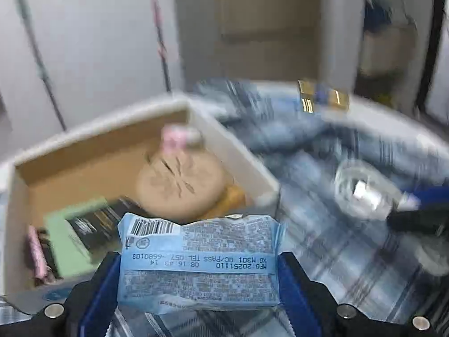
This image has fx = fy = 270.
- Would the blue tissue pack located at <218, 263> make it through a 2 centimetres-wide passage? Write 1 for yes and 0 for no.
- 0
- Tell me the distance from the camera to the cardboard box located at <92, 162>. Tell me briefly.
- Approximately 32.3 centimetres.
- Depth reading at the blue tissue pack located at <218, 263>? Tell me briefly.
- It's 10.7 centimetres away.
